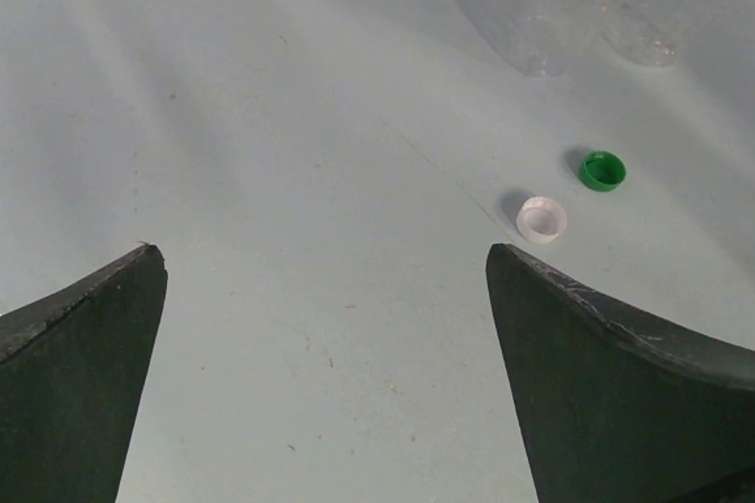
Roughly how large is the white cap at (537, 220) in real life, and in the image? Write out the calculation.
Actual span ≈ 3.5 cm
Opposite edges: (517, 220), (566, 220)
Apparent span = 566 - 517 = 49 px
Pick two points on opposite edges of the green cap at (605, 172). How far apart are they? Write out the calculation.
Actual span ≈ 3.1 cm
Opposite edges: (583, 161), (622, 181)
Apparent span = √((622 - 583)² + (181 - 161)²) = 44 px
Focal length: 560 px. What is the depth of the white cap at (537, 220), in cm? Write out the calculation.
Distance from the camera = focal length × actual span / apparent span = 560 × 3.5 / 49 = 40.0 cm
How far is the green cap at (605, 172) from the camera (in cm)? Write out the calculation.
Distance from the camera = focal length × actual span / apparent span = 560 × 3.1 / 44 = 39.5 cm
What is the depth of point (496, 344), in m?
0.347
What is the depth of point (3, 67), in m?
0.438
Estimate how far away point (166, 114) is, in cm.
42.3
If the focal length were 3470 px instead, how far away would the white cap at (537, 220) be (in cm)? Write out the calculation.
Distance from the camera = focal length × actual span / apparent span = 3470 × 3.5 / 49 = 247.9 cm
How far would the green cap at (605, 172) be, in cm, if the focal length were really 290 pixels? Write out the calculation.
Distance from the camera = focal length × actual span / apparent span = 290 × 3.1 / 44 = 20.4 cm
